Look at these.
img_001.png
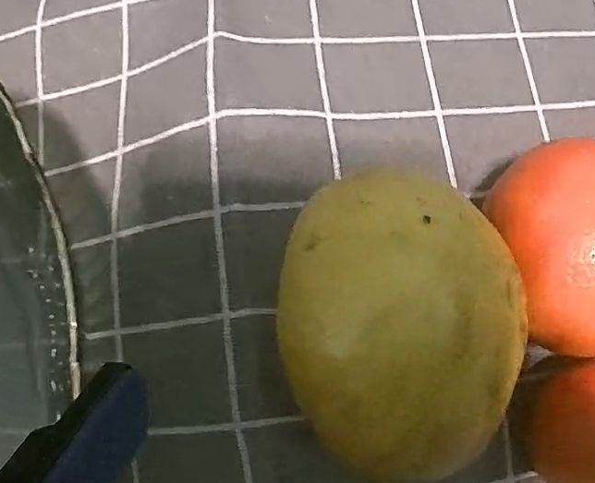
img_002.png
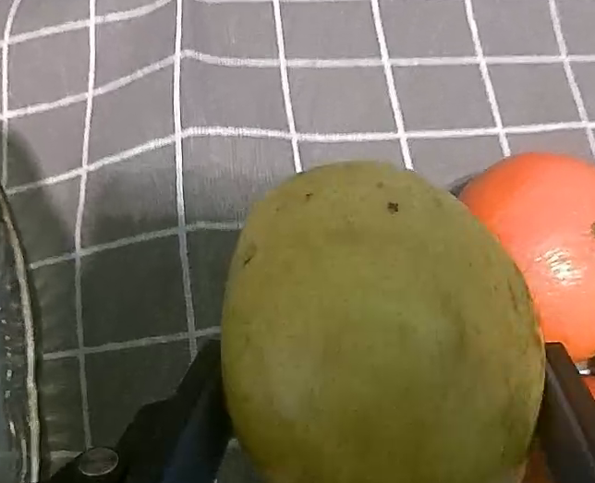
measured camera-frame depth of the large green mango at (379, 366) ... 7.9 centimeters
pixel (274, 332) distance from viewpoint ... 8.5 centimeters
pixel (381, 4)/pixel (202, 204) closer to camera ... pixel (202, 204)
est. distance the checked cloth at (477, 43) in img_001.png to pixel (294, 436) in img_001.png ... 15.7 centimeters
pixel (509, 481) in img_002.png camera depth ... 8.5 centimeters
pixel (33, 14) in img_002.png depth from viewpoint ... 21.2 centimeters
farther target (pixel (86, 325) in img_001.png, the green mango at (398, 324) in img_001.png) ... pixel (86, 325) in img_001.png
